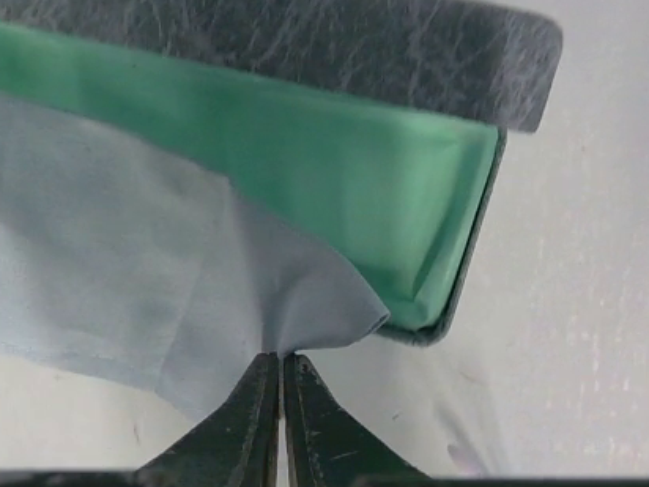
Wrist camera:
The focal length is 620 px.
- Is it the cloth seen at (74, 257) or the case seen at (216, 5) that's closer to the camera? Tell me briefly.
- the case
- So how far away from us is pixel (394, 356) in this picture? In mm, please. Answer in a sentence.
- Pixel (394, 356) sits about 193 millimetres away.
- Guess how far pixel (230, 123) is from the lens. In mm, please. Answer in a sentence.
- The camera is 189 millimetres from pixel (230, 123).
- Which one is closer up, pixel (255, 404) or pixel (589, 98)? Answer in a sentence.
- It looks like pixel (255, 404) is nearer.
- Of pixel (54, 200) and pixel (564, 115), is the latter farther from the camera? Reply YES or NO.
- YES
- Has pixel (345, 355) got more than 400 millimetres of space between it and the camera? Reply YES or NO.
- NO
